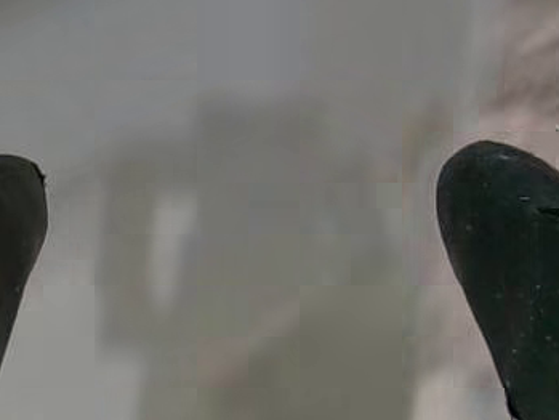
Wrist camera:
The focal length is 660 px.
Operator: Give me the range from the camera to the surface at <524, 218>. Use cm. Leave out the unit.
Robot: 8.4
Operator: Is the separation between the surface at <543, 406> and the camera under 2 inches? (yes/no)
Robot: no
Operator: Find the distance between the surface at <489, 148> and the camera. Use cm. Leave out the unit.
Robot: 10.2
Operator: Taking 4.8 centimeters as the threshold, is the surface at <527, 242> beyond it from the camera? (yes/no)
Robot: yes
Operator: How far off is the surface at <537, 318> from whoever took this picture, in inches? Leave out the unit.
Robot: 3.2
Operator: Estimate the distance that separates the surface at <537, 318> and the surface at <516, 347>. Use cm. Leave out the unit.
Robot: 0.6
